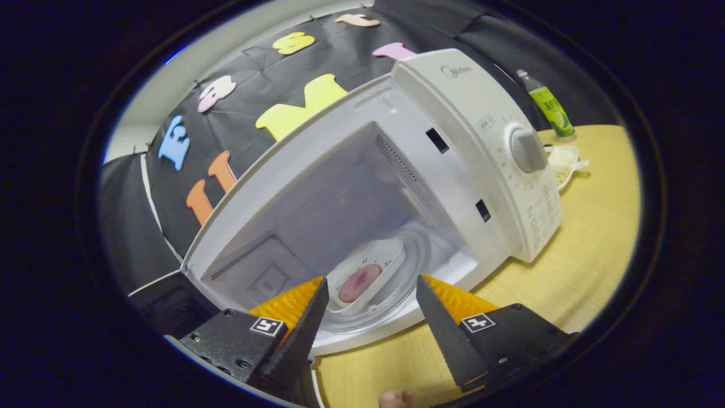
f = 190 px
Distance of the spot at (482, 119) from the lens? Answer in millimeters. The camera is 100 millimeters from the spot at (482, 119).
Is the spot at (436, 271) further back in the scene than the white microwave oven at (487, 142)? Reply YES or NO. YES
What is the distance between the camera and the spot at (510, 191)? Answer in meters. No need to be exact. Roughly 0.11 meters from the viewpoint.
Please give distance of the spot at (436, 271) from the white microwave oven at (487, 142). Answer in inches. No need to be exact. I'd say 6 inches.
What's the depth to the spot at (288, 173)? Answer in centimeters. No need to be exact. Roughly 14 centimeters from the viewpoint.
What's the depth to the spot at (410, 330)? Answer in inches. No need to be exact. 7 inches.
